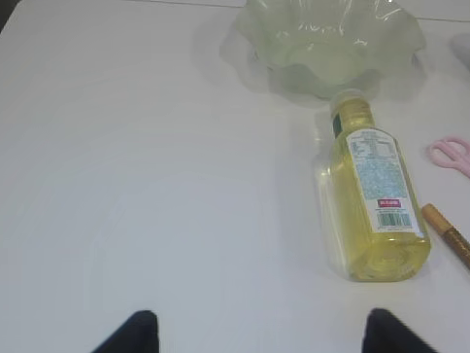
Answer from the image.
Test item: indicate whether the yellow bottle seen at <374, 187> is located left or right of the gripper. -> right
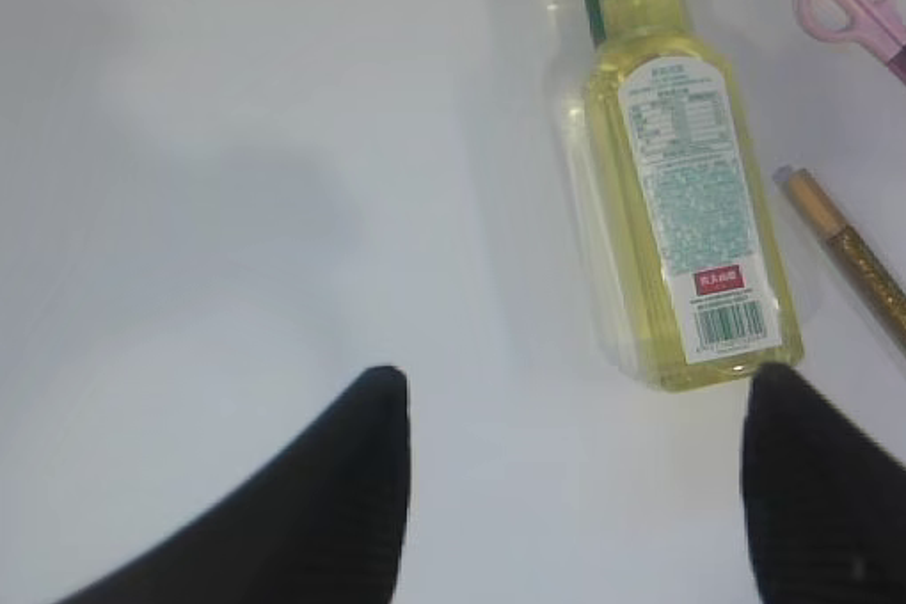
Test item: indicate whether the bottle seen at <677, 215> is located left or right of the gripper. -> right
